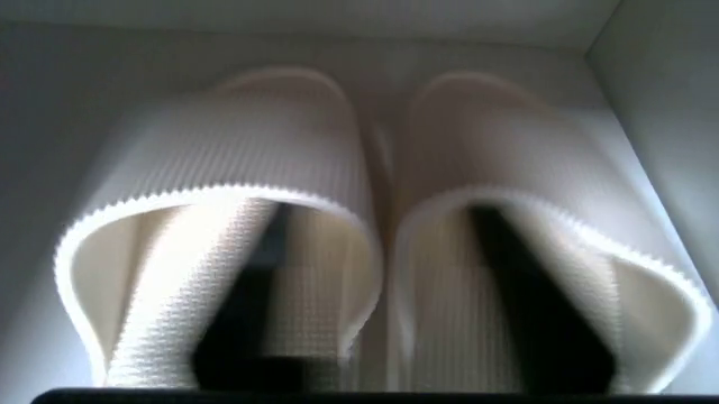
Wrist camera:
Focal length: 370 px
From this vantage point, how far off is the surface at (x=52, y=294), in inches? 7.5 inches.
From this vantage point, how far off is the surface at (x=81, y=340), in inches? 6.9 inches.
From this vantage point, how far off is the surface at (x=75, y=368), in inches? 6.7 inches.
Using depth, how far is the surface at (x=81, y=340) from the surface at (x=75, y=368), in inches? 0.5 inches
